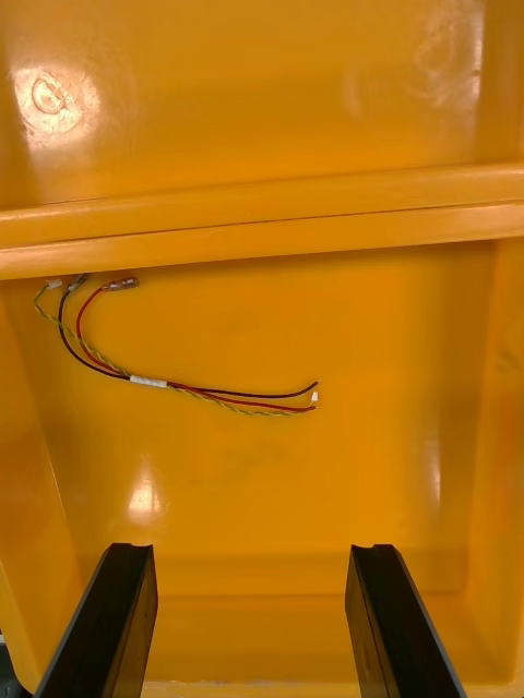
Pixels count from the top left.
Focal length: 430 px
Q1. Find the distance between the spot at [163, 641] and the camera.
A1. Approximately 31.4 cm.

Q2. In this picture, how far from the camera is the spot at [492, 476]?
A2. Approximately 27.7 cm.

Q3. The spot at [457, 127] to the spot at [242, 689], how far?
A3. Approximately 36.6 cm.

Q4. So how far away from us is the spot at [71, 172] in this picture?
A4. Approximately 24.7 cm.

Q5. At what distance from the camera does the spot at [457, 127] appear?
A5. Approximately 23.1 cm.

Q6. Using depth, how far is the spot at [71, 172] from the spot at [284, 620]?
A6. Approximately 34.1 cm.

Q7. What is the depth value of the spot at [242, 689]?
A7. Approximately 27.8 cm.

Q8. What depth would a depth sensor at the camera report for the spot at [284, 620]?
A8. Approximately 32.2 cm.

